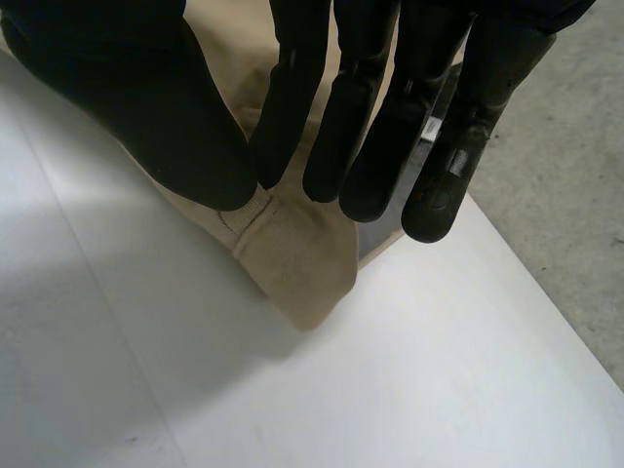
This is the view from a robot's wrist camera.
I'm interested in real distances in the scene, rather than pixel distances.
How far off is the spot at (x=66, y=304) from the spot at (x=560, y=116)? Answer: Best guess: 571 mm.
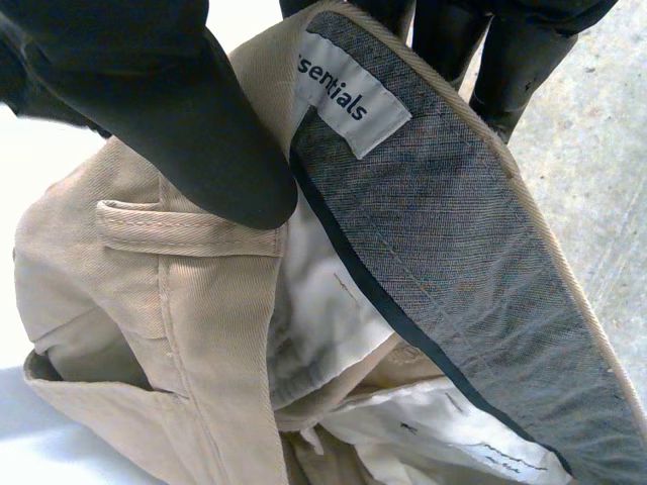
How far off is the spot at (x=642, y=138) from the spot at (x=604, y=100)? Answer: Best guess: 79 mm.
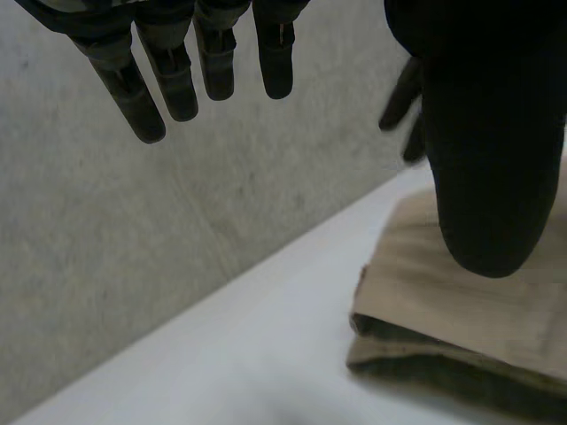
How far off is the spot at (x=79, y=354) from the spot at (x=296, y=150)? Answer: Best guess: 562 mm.
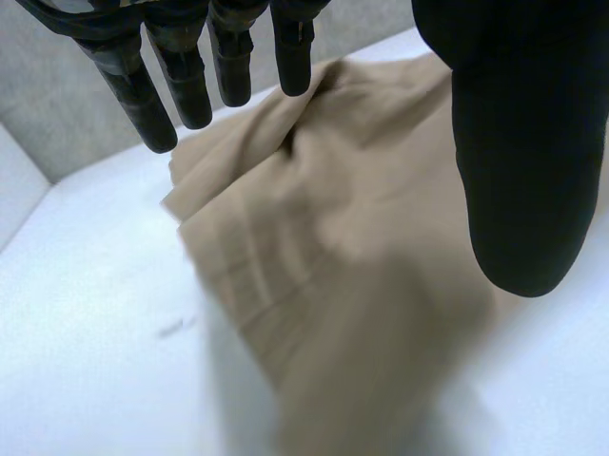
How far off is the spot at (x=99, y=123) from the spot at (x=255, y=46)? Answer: Best guess: 323 mm.
